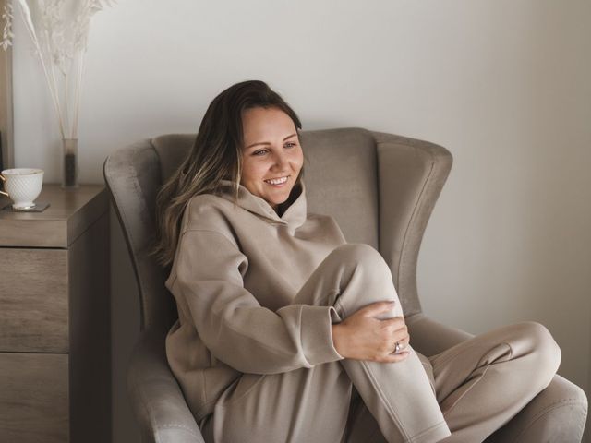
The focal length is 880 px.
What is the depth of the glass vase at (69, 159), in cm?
220.1
